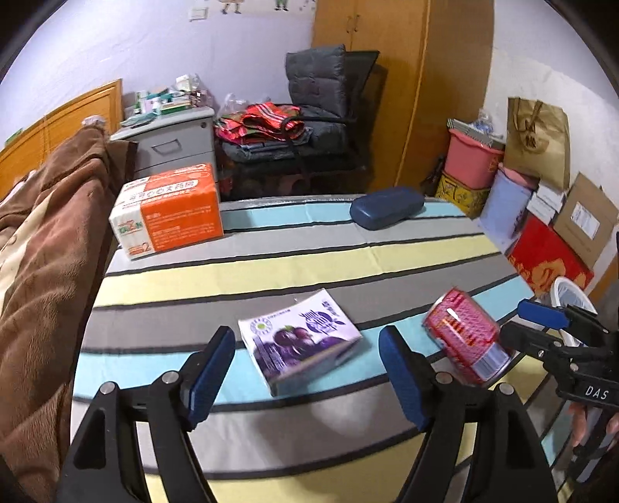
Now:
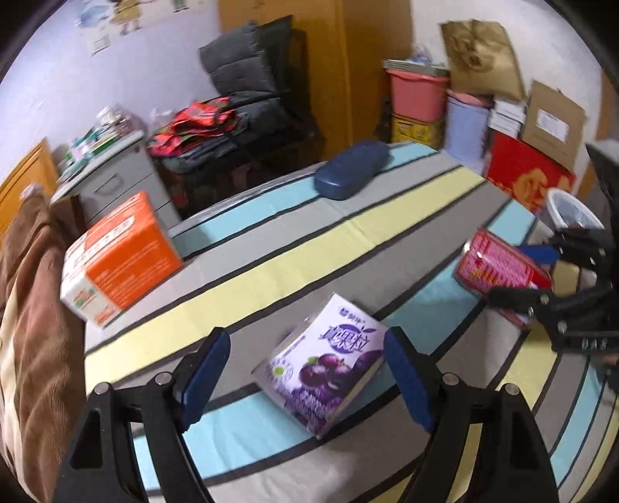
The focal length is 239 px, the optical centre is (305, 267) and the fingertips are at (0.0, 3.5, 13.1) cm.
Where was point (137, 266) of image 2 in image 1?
[186, 220]
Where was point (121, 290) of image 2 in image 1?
[163, 234]
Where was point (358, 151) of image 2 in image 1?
[396, 194]
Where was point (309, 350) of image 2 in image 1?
[289, 321]
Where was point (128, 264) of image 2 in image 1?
[178, 216]
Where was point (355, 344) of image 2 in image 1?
[324, 328]
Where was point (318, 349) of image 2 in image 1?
[296, 322]
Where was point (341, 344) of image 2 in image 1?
[314, 324]
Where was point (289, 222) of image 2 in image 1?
[320, 233]
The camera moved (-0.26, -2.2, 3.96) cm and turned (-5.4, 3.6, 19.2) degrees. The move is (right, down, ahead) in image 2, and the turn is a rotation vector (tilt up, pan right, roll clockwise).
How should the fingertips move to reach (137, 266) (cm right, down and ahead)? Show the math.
Match in image 1: (186, 220)
Lens distortion: large, but it mostly cancels out here
With the camera's turn undone = (186, 220) rotated by (5.4, -3.6, -19.2) degrees = (152, 241)
Disparity in y = 241 - 266 = -25 px
Pixels from centre = 241 - 267 = -26 px
Depth = (focal length * move down - pixels from centre * move ahead) / disparity = (239 * (-2.2) - (-26) * 3.96) / (-25) = (-525.8 - (-102.96)) / (-25) = -422.84 / (-25) = 16.9 cm
Right of the camera: about -14.5 cm
Down from the camera: about -0.1 cm
Offset = (right, down, depth) - fingertips = (-14.5, -0.1, 16.9) - (0.0, 3.5, 13.1) = (-14.5, -3.6, 3.8) cm
Is that point where the fingertips would close? no
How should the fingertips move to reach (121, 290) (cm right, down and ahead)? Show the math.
Match in image 1: (163, 234)
Lens distortion: too large to triangulate
Depth: about 17.1 cm
Right of the camera: about -17.0 cm
Down from the camera: about 2.2 cm
Offset = (right, down, depth) - fingertips = (-17.0, 2.2, 17.1) - (0.0, 3.5, 13.1) = (-17.0, -1.3, 4.0) cm
Is that point where the fingertips would close? no
